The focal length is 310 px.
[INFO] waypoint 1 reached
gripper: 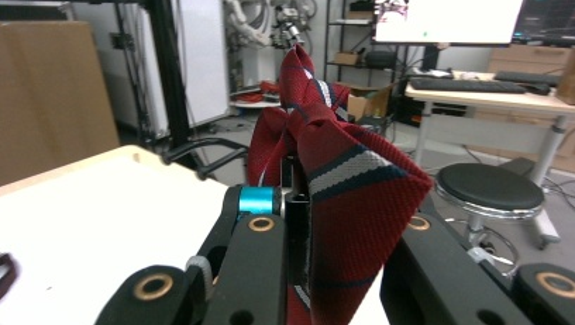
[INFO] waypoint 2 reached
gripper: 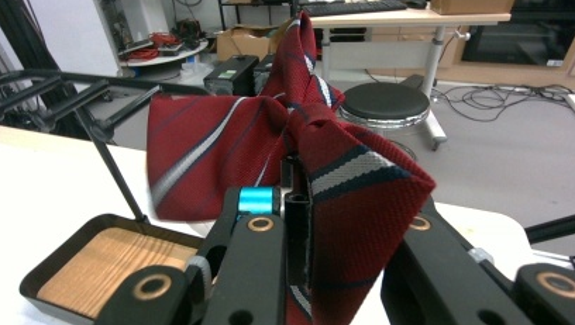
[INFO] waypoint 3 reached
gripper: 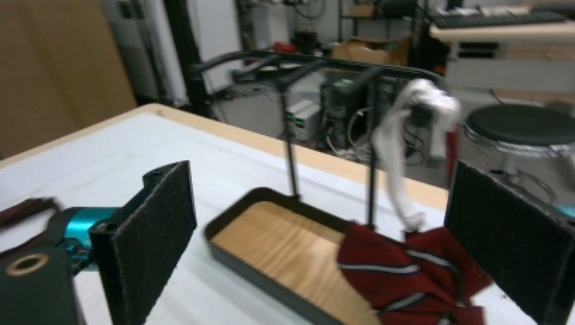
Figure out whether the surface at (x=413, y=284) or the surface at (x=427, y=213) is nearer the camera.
I'd say the surface at (x=413, y=284).

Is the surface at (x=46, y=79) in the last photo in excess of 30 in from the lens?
yes

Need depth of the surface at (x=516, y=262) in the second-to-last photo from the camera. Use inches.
Its depth is about 12.2 in.

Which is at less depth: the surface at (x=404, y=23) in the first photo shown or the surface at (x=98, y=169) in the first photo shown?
The surface at (x=98, y=169) in the first photo shown is the nearer one.

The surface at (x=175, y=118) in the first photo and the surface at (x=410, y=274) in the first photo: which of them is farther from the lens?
Farther: the surface at (x=175, y=118) in the first photo

